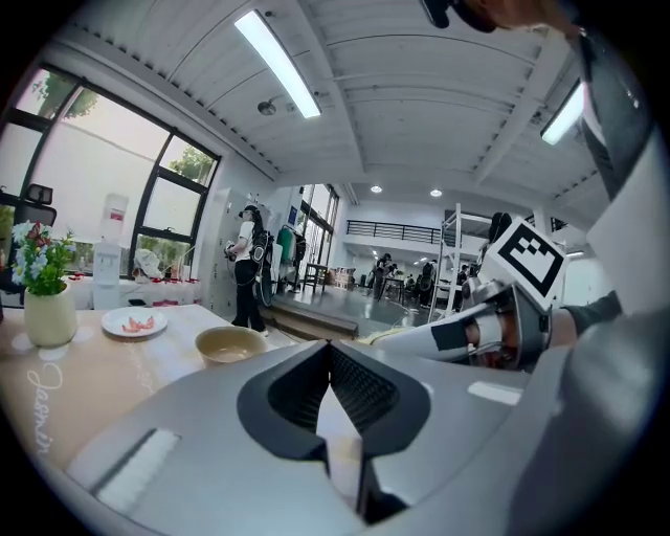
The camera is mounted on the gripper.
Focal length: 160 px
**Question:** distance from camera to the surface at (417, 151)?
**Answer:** about 1.86 m

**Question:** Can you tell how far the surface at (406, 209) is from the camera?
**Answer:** about 4.68 m

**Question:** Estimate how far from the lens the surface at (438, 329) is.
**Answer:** about 0.09 m

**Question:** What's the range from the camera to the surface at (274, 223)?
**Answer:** about 3.17 m

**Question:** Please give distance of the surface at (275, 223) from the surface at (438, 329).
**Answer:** about 3.48 m

